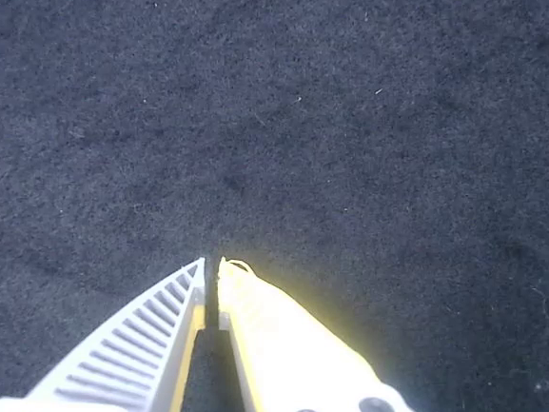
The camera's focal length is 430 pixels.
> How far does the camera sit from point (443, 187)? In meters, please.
0.147 m
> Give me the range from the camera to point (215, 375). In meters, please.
0.128 m
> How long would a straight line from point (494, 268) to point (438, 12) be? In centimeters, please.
9.0 cm
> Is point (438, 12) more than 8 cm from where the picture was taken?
yep
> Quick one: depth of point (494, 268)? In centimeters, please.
14.4 cm
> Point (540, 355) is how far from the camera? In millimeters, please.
140 mm
